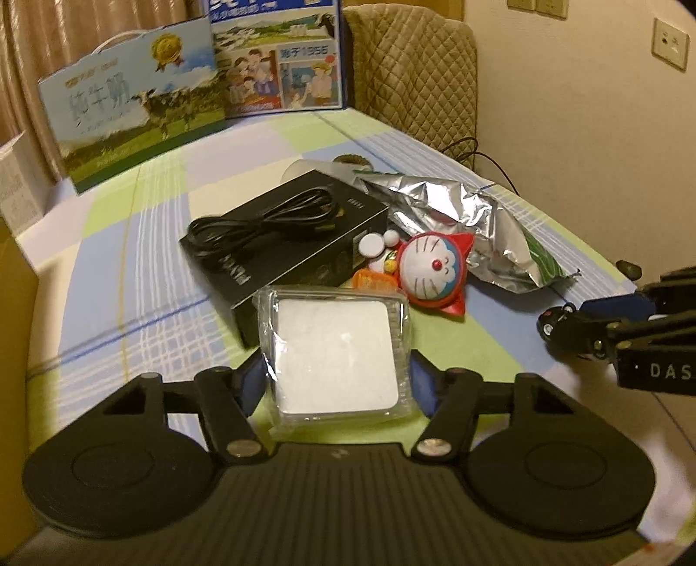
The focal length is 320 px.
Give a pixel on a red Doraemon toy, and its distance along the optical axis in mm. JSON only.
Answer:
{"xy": [431, 272], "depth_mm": 179}

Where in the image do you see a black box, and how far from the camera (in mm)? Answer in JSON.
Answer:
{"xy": [280, 240], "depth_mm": 195}

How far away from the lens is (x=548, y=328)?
170mm

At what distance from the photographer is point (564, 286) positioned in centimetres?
21.4

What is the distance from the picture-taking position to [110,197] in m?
0.353

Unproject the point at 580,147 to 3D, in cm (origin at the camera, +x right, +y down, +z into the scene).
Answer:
(56.1, -30.0, 55.8)

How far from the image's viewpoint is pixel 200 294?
0.227m

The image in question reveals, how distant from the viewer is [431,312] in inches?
8.10

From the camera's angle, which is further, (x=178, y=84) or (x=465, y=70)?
(x=465, y=70)

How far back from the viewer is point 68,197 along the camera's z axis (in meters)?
0.373

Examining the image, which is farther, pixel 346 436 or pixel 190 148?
pixel 190 148

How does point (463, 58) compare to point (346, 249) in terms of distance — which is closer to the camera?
point (346, 249)

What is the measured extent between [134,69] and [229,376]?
47.1 centimetres

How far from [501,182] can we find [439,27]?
46.7 cm

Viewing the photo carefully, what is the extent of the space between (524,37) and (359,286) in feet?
2.607

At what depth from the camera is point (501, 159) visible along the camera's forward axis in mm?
790

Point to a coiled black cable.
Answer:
(266, 216)

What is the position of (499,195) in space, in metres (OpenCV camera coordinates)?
(0.169, -0.086, 0.308)

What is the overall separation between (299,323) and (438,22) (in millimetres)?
797

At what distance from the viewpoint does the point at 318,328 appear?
5.80 inches
